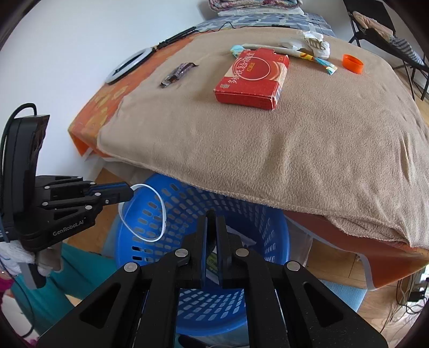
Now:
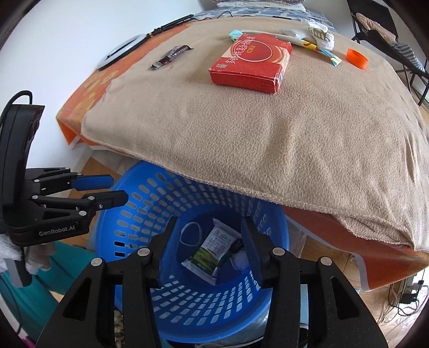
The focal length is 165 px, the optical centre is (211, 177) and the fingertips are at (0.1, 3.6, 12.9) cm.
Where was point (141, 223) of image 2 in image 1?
[157, 230]
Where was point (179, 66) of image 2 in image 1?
[187, 85]
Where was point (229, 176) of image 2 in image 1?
[234, 186]
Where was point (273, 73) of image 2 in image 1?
[271, 91]
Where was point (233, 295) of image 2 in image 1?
[242, 294]
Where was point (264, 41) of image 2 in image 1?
[262, 56]
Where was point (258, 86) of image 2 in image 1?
[258, 104]
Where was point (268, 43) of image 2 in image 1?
[267, 58]
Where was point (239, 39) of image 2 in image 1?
[240, 56]
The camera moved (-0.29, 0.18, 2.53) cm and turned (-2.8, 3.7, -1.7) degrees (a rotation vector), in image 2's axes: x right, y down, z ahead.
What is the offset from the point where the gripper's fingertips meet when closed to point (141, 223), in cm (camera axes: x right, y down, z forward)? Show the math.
Match in image 1: (157, 230)
Lens distortion: small
With the camera's turn undone = (157, 230) rotated by (2.8, -3.7, 1.7) degrees = (144, 221)
Shift in x = 144 − 141 = 3 px, too small to triangulate
Estimated depth ≈ 27.4 cm
Right of the camera ≈ -12.6 cm
Down from the camera ≈ 8.4 cm
From the fingertips = (right, down, depth) − fingertips = (-12.6, 8.4, 27.4) − (0.1, 3.6, 12.9) = (-12.7, 4.8, 14.5) cm
Is that point where the fingertips would close? no
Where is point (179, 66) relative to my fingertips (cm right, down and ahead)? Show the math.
Match in image 1: (187, 85)
Lens distortion: too large to triangulate
Estimated depth ≈ 21.2 cm
Right of the camera ≈ -4.9 cm
Down from the camera ≈ -17.4 cm
From the fingertips = (right, down, depth) − fingertips = (-4.9, -17.4, 21.2) − (0.1, 3.6, 12.9) = (-5.0, -21.0, 8.3) cm
Is that point where the fingertips would close? no
